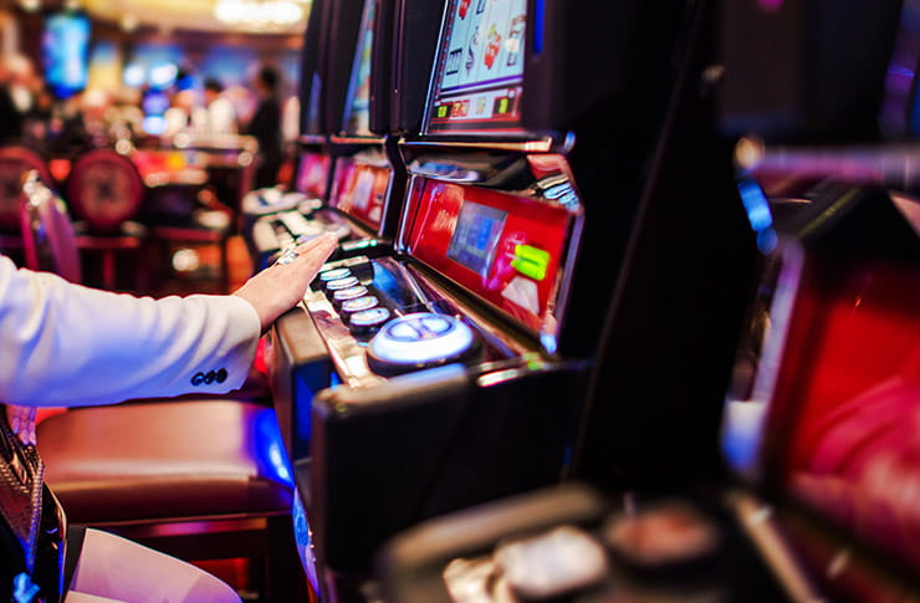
Which of these two is further from the camera: the bar stool seen at <108, 210>, the red slot machine panel seen at <492, 245>? Answer: The bar stool.
